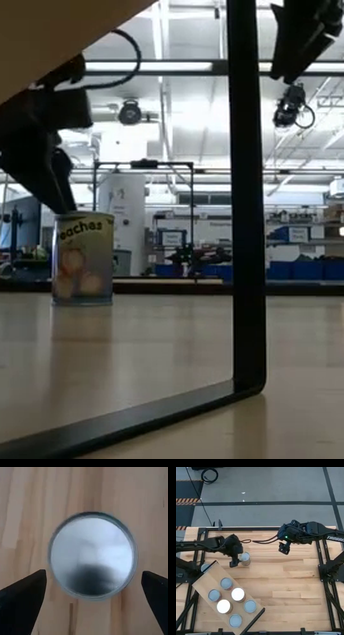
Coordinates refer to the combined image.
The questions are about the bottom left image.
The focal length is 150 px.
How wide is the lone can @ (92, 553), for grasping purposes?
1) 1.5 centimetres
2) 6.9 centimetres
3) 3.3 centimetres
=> 2)
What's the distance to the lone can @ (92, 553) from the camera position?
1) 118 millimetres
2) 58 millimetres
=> 1)
